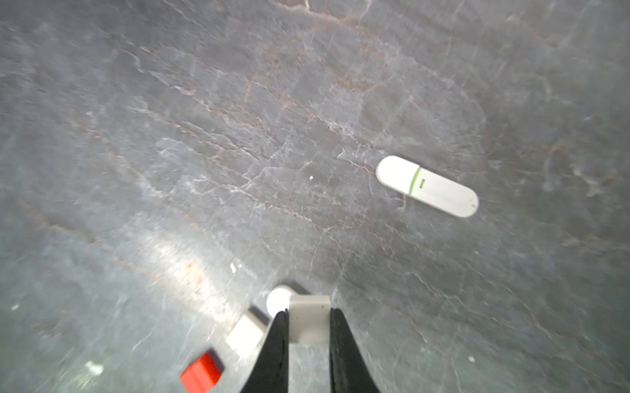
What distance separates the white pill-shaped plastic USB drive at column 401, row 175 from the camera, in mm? Maybe 129 mm.
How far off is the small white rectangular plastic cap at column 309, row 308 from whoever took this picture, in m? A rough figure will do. Looks like 0.09 m.
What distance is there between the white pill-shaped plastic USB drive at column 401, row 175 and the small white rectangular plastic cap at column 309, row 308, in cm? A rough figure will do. Somewhere around 9 cm.
